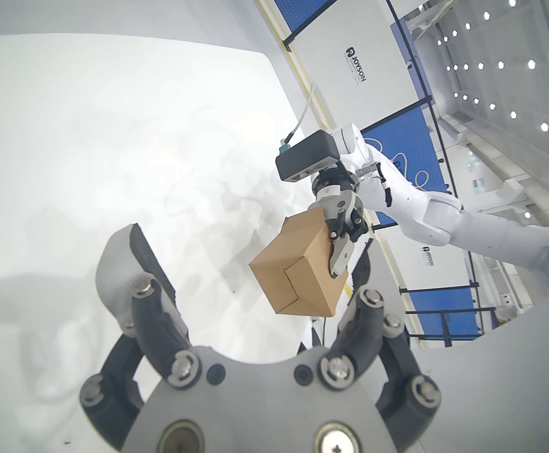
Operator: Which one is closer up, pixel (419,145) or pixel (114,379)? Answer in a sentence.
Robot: Pixel (114,379) is nearer.
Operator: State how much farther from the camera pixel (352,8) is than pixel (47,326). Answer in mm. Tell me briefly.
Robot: Just about 1858 millimeters.
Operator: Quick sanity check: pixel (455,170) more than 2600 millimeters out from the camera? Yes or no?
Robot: Yes
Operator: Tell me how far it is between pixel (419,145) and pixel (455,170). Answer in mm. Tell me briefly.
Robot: Looks like 3248 millimeters.
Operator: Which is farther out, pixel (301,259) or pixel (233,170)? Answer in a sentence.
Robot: The more distant is pixel (233,170).
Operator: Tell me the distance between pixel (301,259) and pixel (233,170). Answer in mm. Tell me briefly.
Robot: Looks like 236 millimeters.
